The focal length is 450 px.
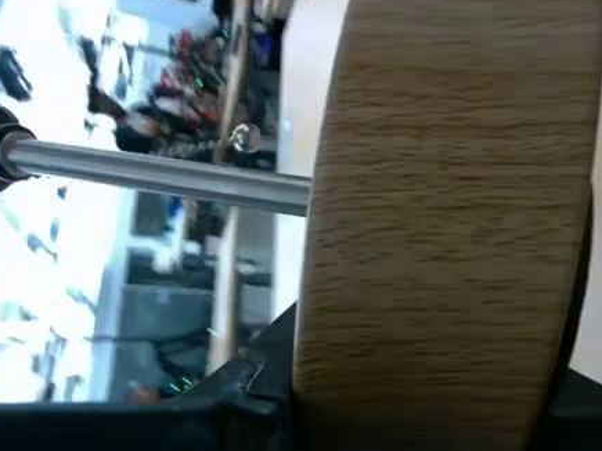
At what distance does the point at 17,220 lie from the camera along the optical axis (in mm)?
3957

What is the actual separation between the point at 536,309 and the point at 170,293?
4.03 meters

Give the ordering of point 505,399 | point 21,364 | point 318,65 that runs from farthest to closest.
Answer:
point 21,364
point 318,65
point 505,399

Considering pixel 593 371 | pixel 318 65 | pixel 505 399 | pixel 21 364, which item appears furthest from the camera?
pixel 21 364

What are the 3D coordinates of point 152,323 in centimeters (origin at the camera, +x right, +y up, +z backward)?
(-122.7, -81.7, -383.8)

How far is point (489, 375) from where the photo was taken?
2.30 inches

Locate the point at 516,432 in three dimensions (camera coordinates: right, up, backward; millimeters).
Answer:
(30, -29, -58)

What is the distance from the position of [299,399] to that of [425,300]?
0.075 ft

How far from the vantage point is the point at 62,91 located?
4.11m

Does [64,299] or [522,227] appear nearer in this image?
[522,227]

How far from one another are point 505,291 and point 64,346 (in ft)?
14.47

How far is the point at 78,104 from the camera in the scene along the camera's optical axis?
412.7 centimetres

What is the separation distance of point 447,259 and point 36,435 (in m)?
0.05

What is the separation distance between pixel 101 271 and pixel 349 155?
169.03 inches

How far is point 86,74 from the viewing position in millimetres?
4149

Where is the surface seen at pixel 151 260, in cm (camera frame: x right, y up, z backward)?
(-127.1, -30.5, -396.2)

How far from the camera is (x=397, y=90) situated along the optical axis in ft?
0.21

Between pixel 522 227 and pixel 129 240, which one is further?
pixel 129 240

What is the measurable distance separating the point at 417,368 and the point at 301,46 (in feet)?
4.49

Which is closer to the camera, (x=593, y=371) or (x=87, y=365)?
(x=593, y=371)

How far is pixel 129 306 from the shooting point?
152.37 inches

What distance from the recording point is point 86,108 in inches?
162.65

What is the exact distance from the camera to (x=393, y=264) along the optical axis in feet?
0.20
